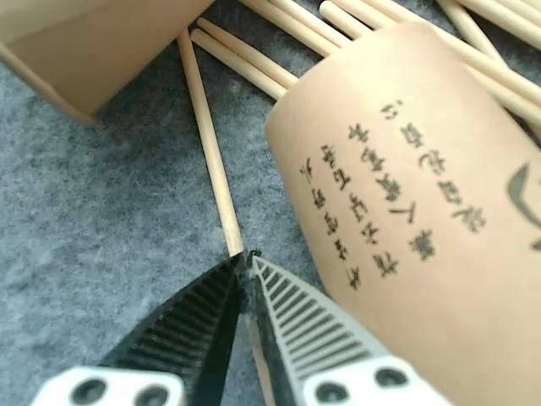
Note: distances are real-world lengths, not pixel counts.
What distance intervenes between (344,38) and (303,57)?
1.6 cm

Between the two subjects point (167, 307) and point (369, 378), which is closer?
point (369, 378)

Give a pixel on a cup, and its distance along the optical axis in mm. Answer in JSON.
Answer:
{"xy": [423, 194], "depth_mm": 76}

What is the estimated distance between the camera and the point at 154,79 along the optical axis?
0.15 meters

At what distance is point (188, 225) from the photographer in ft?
0.46

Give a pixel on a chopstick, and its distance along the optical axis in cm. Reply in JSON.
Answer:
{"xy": [207, 144], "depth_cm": 14.0}

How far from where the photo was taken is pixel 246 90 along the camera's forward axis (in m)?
0.14

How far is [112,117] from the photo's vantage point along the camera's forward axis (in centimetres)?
14.7

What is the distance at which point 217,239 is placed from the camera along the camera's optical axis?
137 mm

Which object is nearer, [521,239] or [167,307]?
[521,239]

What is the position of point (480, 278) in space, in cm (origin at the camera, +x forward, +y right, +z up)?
(6.9, 3.8, -1.4)

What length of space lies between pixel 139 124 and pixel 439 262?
117 millimetres

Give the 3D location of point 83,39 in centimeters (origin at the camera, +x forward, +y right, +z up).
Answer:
(9.8, -4.8, 4.2)

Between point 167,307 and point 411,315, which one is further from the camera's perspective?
point 167,307

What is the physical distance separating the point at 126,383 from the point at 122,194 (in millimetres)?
85

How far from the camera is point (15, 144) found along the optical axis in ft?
0.49

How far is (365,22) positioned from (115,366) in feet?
0.44

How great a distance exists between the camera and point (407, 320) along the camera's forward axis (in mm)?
76

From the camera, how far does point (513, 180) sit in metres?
0.07
